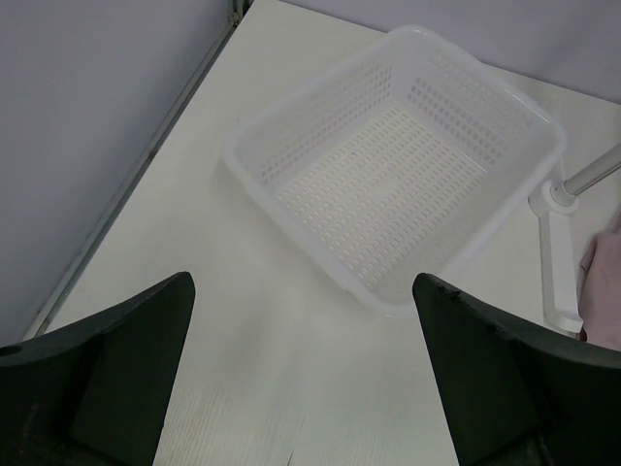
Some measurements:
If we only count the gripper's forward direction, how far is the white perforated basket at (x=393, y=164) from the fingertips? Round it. Approx. 34 cm
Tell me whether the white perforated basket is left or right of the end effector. Right
